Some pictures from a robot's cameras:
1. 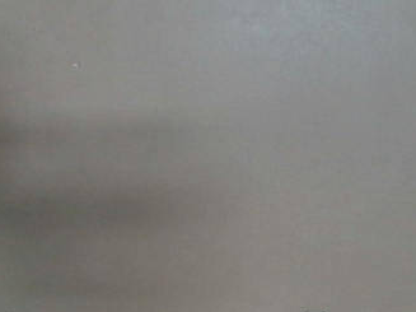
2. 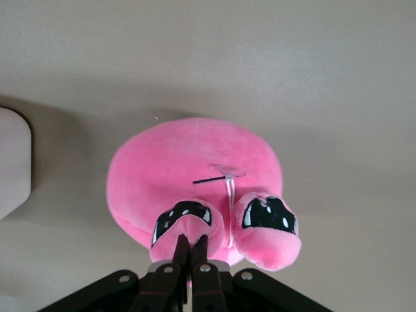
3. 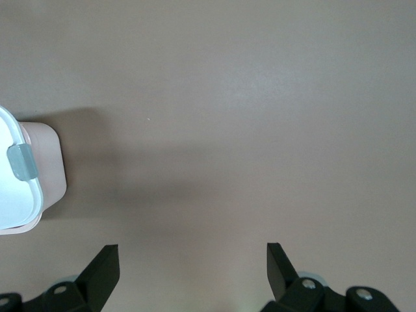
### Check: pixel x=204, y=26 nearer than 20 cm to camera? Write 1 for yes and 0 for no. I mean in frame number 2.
0

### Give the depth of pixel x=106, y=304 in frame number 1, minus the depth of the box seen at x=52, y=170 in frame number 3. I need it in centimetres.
9.3 cm.

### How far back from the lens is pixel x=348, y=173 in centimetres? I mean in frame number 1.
59.7 cm.

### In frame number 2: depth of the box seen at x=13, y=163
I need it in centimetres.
39.3 cm.

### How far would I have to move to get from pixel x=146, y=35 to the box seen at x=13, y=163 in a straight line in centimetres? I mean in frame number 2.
29.4 cm.

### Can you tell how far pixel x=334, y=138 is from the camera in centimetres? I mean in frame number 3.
57.5 cm.

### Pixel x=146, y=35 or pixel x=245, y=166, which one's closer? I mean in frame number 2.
Pixel x=245, y=166.

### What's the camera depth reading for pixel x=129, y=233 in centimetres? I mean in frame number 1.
61.4 cm.

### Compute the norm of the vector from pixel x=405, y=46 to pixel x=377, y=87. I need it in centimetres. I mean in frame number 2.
6.9 cm.

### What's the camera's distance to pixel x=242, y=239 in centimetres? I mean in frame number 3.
62.7 cm.

